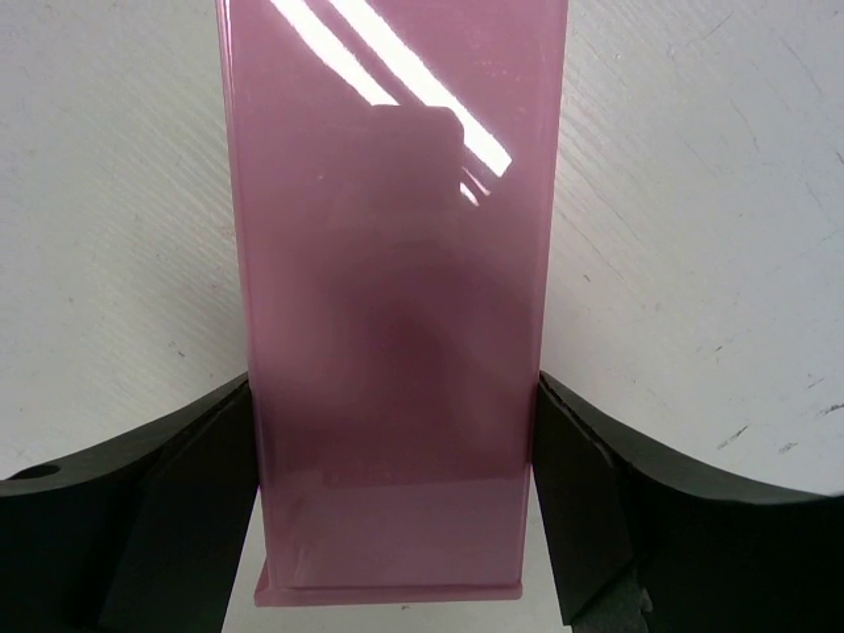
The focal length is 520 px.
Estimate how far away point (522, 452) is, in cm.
13.1
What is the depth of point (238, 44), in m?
0.10
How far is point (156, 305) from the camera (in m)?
0.19
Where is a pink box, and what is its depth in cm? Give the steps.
Position in the image: (393, 121)
Edge pixels: (245, 302), (542, 302)
Size in the image = 542 - 245 = 297 px
Real size ≈ 6.9 cm
Distance from the camera = focal length × real size / size in the image = 520 × 6.9 / 297 = 12.1 cm
